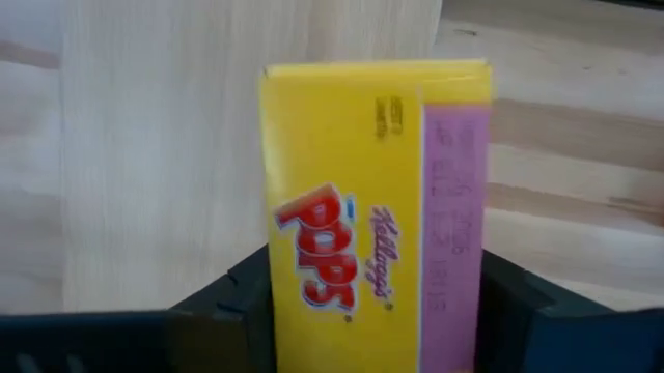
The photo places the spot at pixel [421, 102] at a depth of 2.4 inches.
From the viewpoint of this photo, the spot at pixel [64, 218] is 7.8 inches away.
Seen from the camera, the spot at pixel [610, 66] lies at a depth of 8.4 inches.
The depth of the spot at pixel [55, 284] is 10.0 inches.
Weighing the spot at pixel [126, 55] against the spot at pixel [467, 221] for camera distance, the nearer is the spot at pixel [467, 221].
